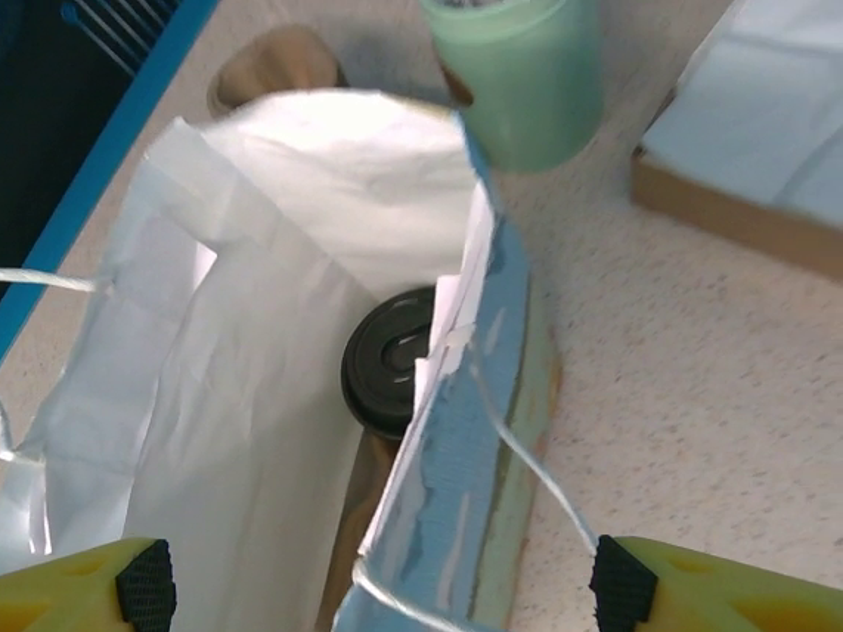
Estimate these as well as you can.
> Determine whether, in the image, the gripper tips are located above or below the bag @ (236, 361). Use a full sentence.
The gripper tips appear below the bag @ (236, 361) in the image.
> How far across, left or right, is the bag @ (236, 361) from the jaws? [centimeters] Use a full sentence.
Taken left-right from the claw, the bag @ (236, 361) is located 6.8 centimeters to the left.
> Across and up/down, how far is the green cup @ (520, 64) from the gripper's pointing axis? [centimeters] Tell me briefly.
It's 8.7 centimeters to the right and 7.4 centimeters up.
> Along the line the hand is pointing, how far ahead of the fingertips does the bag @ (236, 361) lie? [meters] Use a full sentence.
Projected onto the approach axis, the distance from the fingertips to the bag @ (236, 361) comes to 0.179 meters.
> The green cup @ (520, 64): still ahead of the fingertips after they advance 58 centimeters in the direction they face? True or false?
False
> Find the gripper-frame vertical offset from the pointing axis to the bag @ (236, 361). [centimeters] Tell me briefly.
The gripper should go 5.5 centimeters down.
